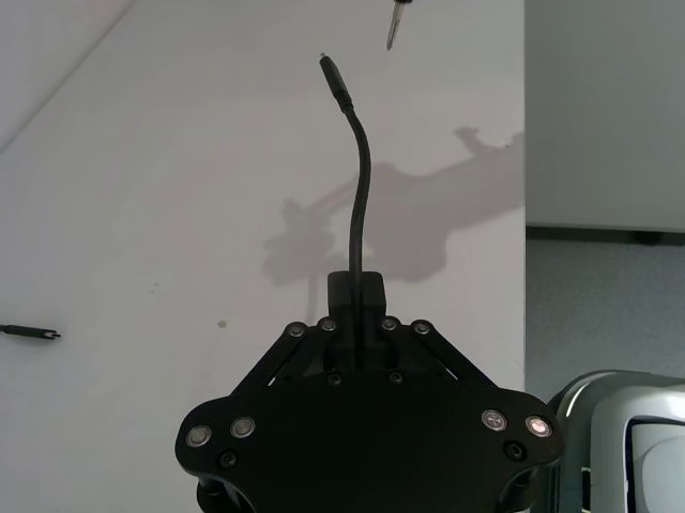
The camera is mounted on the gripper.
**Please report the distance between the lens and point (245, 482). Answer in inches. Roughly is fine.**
4 inches

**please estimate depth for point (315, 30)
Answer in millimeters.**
486 millimeters

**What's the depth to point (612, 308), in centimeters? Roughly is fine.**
114 centimeters

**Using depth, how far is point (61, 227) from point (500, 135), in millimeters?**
378 millimeters

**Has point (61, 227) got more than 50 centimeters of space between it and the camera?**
no

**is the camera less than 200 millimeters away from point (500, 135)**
no

